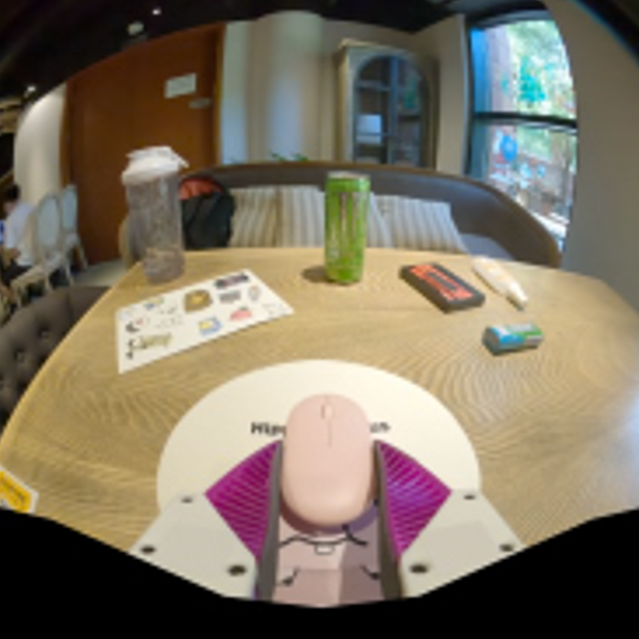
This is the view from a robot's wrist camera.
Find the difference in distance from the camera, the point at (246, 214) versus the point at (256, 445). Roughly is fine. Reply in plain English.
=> It's 107 cm farther away.
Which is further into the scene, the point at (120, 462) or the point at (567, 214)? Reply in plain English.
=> The point at (567, 214) is the farther one.
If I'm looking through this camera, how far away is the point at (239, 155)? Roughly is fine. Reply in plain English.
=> Its depth is about 247 cm.
